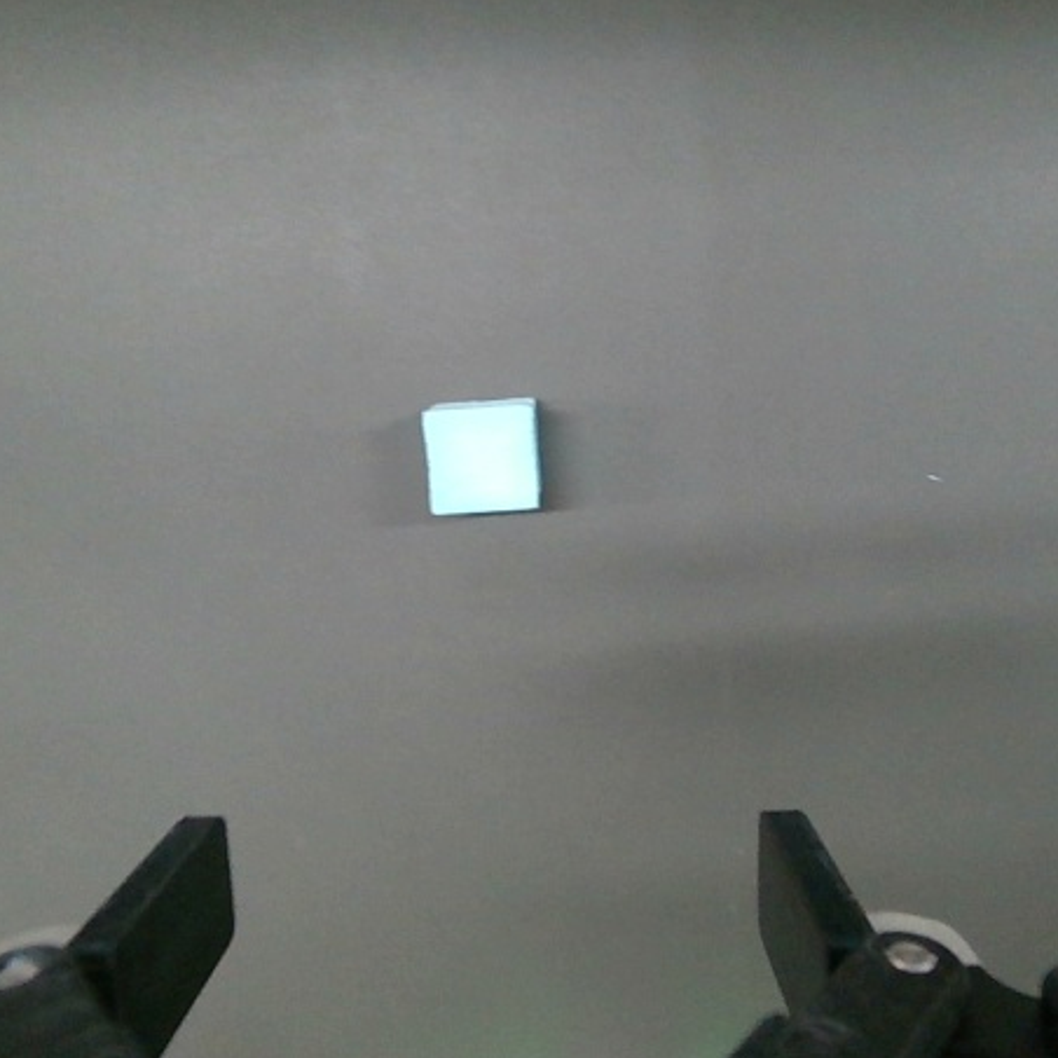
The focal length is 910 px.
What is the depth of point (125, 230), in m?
0.54
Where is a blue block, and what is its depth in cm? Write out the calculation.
Location: (478, 443)
Edges: (426, 460), (536, 453)
Apparent size = √((536 - 426)² + (460 - 453)²) = 110 px
True size ≈ 6.2 cm
Distance from the camera = focal length × true size / apparent size = 910 × 6.2 / 110 = 51.3 cm
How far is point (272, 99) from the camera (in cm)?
52.8
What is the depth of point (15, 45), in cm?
52.2
